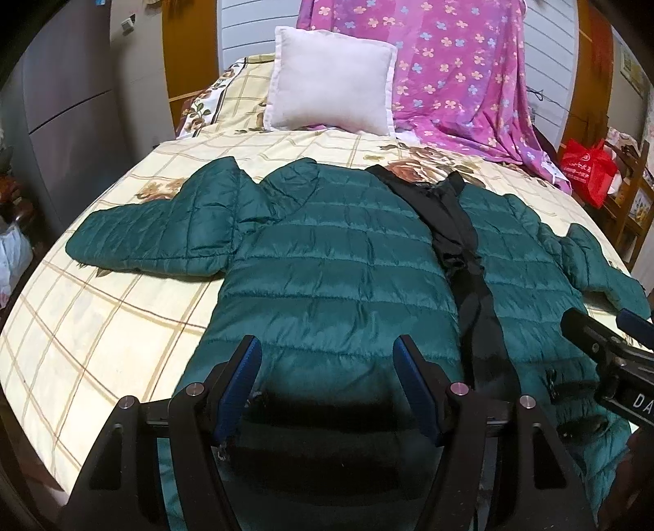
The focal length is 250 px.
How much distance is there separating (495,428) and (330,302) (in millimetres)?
154

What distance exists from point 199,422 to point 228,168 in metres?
0.299

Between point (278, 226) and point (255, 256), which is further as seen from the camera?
point (278, 226)

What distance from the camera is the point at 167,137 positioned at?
1.108m

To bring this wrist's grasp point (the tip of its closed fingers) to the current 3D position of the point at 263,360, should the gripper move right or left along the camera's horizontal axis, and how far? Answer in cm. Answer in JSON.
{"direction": "left", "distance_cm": 4.5}

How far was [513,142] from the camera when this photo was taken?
0.704 m

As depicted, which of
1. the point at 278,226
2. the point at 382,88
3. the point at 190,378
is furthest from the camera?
the point at 382,88

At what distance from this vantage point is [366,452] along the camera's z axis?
0.122 meters

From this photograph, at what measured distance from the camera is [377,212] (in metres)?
0.298

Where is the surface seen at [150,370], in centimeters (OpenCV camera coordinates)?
(-16.1, 8.8, 17.5)

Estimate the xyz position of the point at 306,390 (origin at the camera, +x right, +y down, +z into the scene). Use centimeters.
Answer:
(-1.3, 7.7, 15.4)

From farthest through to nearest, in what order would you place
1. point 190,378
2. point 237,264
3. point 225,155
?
1. point 225,155
2. point 237,264
3. point 190,378

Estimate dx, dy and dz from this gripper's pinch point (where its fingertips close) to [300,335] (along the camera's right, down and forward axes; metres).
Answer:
(-0.020, 0.010, 0.050)

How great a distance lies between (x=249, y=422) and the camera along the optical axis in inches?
5.36

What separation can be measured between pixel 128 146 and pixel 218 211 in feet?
5.240

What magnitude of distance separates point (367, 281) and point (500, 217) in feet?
0.880

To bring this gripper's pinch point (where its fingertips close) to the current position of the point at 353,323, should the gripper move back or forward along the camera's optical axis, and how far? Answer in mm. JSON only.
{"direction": "forward", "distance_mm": 56}

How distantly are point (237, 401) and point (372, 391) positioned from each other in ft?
0.322

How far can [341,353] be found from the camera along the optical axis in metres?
0.172

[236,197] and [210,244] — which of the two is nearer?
[210,244]

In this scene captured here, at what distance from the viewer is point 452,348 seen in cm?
17.3

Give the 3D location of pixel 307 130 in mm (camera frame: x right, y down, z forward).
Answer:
(-60, -453, 697)

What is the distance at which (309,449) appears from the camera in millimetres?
126

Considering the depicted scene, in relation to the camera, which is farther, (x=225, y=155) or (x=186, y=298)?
(x=225, y=155)

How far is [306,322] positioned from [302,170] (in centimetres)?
24.5

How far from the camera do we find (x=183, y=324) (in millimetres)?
211

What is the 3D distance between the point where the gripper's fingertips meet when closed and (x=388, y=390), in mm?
63
